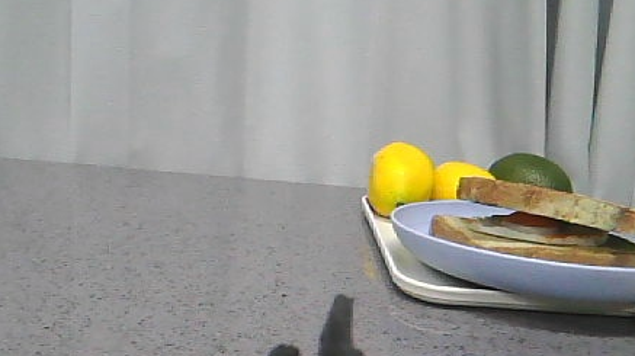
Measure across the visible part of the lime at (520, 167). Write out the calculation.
True size: about 6.9 cm
Endpoints: (493, 163), (568, 176)
Size in the image = sqrt((568 - 493)^2 + (176 - 163)^2) = 76 px
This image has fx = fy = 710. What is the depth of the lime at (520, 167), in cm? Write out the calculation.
Distance = focal length * true size / size in the image = 710 * 6.9 / 76 = 64.5 cm
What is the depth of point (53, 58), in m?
0.739
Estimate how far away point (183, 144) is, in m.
0.779
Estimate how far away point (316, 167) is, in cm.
80.1
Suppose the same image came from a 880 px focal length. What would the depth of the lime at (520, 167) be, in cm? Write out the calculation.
Distance = focal length * true size / size in the image = 880 * 6.9 / 76 = 79.9 cm
